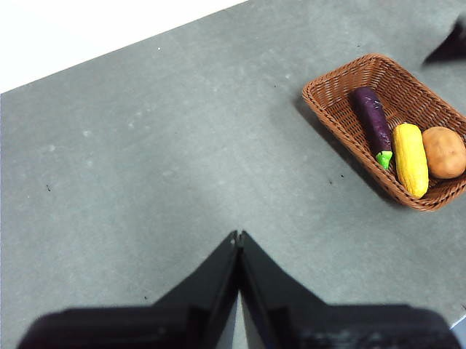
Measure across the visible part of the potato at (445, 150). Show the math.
True span ≈ 8.7 cm
Edge pixels: (440, 127), (451, 178)
Span in the image = √((451 - 440)² + (178 - 127)²) = 52 px
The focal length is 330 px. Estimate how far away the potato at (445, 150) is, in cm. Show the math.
Distance = focal length × true span / span in the image = 330 × 8.7 / 52 = 55.2 cm
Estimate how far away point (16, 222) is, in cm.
52.9
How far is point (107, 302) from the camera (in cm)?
46.2
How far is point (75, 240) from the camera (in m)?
0.512
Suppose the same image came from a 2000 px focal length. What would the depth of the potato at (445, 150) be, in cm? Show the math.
Distance = focal length × true span / span in the image = 2000 × 8.7 / 52 = 334.6 cm
